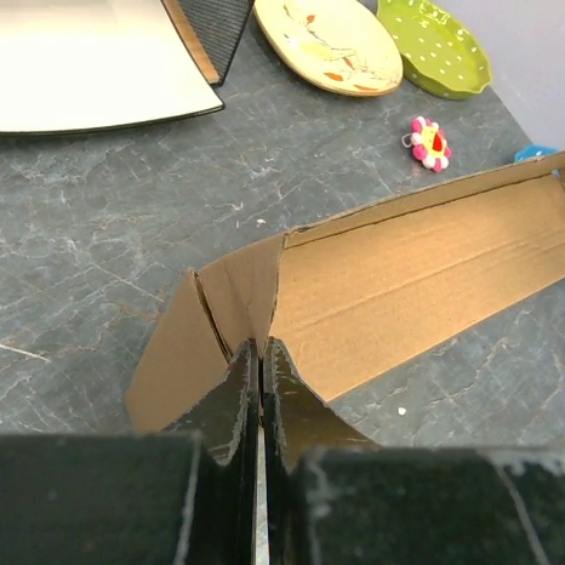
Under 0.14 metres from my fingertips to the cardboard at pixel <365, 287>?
yes
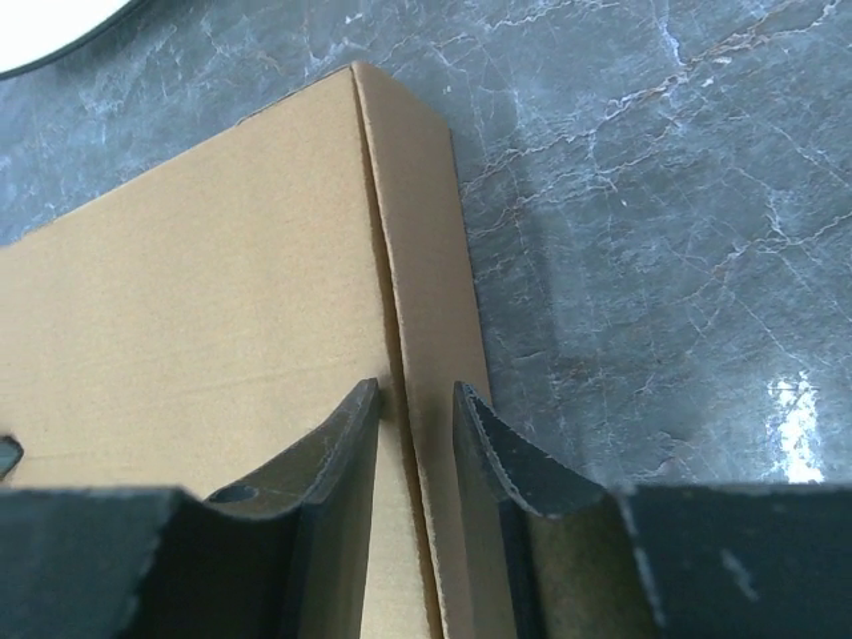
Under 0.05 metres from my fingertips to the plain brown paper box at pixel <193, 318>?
no
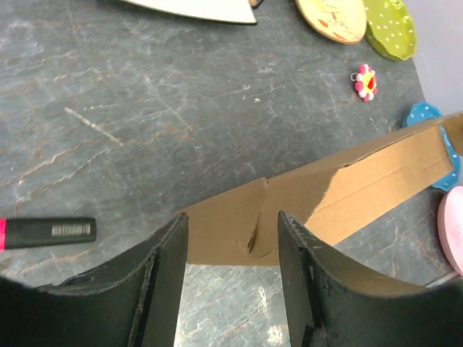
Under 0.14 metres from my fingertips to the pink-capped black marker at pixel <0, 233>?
no
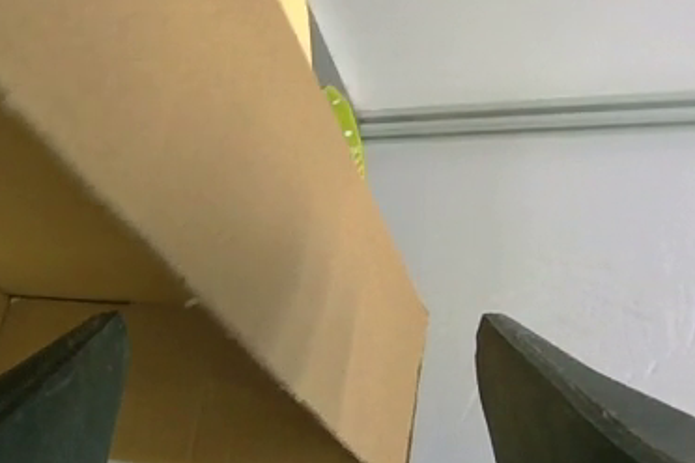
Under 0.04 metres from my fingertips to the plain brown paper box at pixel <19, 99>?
no
